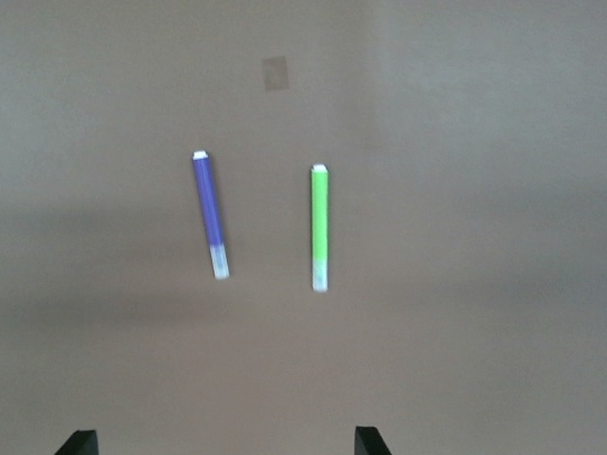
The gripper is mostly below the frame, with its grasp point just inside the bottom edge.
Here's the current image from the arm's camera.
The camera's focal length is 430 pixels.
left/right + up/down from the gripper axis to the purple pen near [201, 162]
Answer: left 45 mm, then up 149 mm
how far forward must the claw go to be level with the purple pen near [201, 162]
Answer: 284 mm
